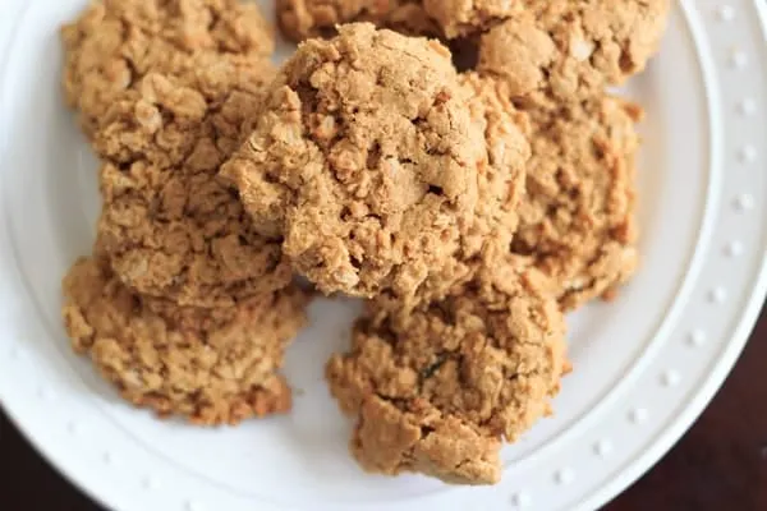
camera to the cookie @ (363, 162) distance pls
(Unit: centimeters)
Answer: 36.5
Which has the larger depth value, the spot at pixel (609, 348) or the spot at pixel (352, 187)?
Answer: spot at pixel (609, 348)
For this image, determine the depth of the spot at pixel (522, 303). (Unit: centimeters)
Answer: 40.6
